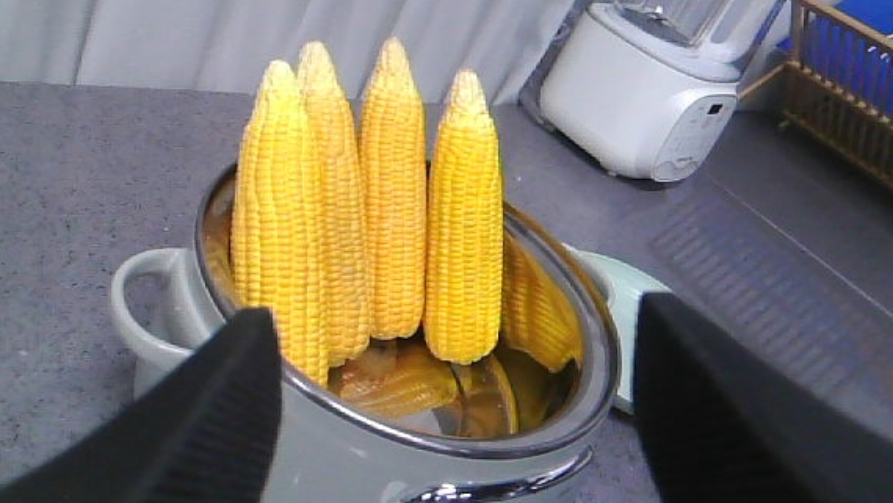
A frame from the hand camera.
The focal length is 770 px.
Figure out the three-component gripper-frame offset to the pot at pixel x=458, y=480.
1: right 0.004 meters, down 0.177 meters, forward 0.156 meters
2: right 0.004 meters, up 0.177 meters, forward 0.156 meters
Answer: 1
